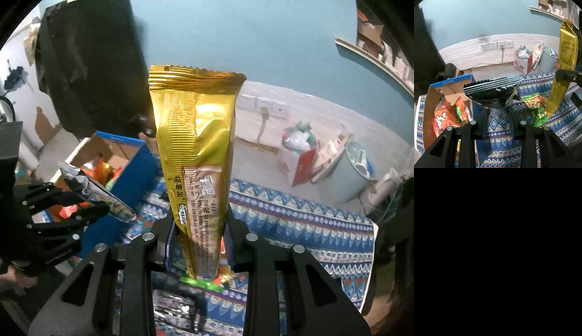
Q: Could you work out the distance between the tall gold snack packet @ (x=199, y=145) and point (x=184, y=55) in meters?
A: 0.811
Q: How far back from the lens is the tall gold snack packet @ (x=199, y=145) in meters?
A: 0.069
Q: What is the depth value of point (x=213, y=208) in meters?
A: 0.085
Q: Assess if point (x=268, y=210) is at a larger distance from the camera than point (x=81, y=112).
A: No.
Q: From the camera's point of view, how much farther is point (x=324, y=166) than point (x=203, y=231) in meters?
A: 0.541
